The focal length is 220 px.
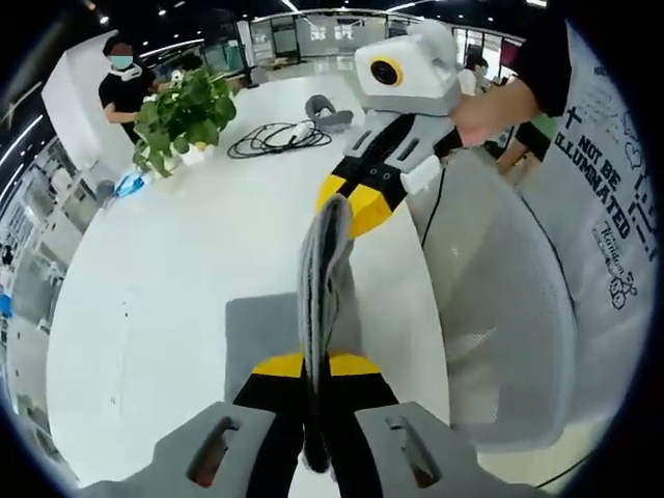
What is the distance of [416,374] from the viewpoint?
0.823 feet

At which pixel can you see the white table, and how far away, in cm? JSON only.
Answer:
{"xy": [155, 310], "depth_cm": 32.2}

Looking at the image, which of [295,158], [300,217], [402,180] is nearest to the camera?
[402,180]

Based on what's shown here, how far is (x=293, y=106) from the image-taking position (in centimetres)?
80.6

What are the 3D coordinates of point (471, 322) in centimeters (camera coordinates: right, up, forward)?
(22.9, -10.7, 27.5)

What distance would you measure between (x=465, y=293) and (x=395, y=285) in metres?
0.121

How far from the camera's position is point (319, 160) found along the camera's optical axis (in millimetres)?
530

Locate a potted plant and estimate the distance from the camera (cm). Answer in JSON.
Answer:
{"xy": [185, 112], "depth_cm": 41.1}

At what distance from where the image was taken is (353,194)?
147 millimetres

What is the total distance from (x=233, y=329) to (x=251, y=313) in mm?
38

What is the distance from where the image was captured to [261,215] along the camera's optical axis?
1.416 feet

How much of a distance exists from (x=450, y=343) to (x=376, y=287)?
0.148 metres

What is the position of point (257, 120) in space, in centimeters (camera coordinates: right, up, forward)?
(-26.8, 53.3, 74.4)

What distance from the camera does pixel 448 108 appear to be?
0.379 feet

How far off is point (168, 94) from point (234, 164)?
12.47 inches

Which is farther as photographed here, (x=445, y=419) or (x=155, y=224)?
(x=155, y=224)

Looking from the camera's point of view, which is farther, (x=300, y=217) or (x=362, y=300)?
(x=300, y=217)

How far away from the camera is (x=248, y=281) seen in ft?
1.143

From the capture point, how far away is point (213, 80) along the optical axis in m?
0.436
